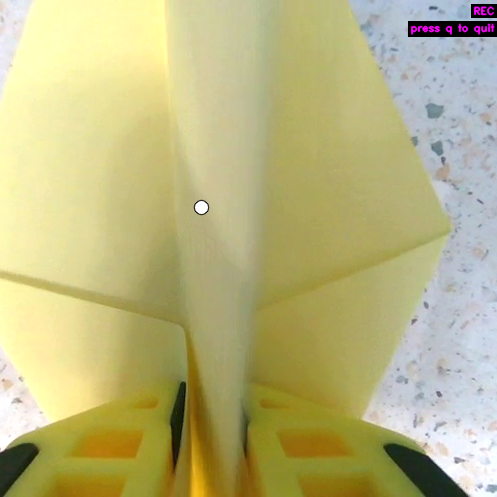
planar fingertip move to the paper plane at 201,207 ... left: 2 millimeters; up: 41 millimeters
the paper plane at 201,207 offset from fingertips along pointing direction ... 19 millimeters
